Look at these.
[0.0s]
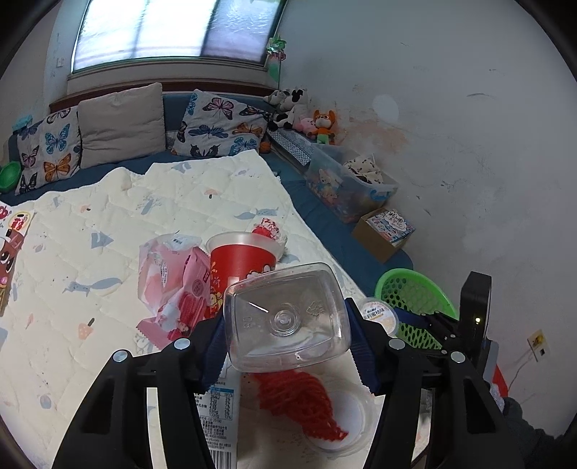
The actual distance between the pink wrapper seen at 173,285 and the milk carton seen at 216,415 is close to 0.143 m.
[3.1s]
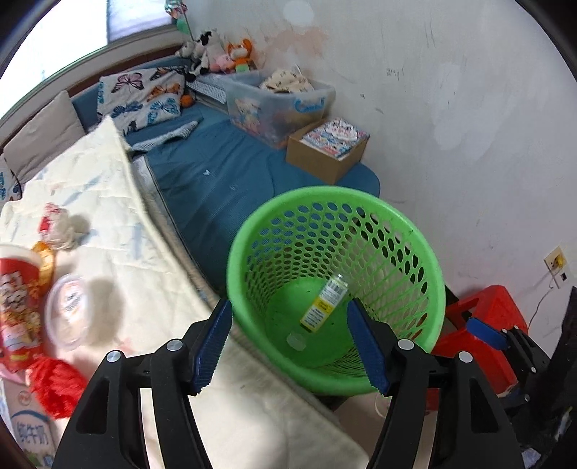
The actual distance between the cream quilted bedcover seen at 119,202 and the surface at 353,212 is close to 0.333 m.
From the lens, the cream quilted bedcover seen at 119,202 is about 0.217 m away.
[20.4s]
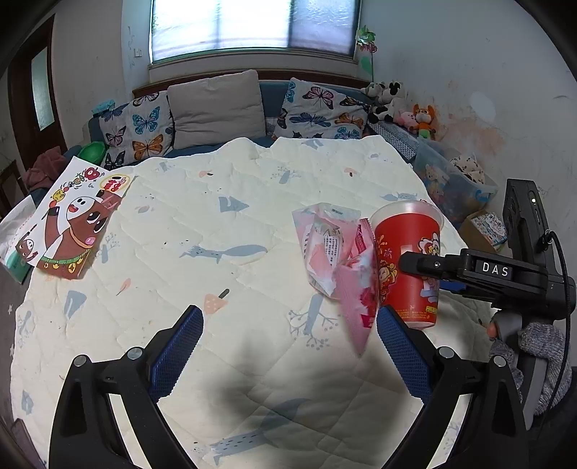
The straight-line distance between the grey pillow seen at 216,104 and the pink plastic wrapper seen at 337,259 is 1.347 m.
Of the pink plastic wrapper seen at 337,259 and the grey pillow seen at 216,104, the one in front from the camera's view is the pink plastic wrapper.
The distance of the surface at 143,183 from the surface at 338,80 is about 1.817 m.
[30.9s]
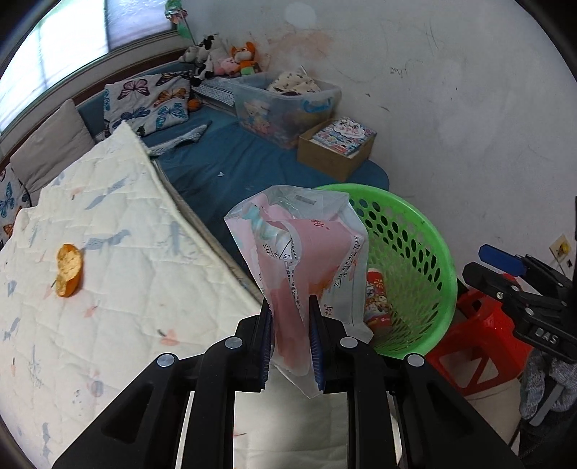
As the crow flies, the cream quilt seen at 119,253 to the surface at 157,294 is 0.084 m.
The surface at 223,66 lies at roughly 0.955 m from the camera.
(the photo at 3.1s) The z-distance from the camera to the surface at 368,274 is 0.384 m.
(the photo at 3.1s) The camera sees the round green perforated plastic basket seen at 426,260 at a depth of 0.265 m.
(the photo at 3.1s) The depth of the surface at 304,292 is 0.468 m.
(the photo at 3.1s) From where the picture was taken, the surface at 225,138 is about 0.841 m away.
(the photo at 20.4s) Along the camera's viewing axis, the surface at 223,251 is 0.257 m out.
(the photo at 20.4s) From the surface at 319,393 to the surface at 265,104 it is 1.532 m.
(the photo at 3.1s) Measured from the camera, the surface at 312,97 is 0.672 m away.
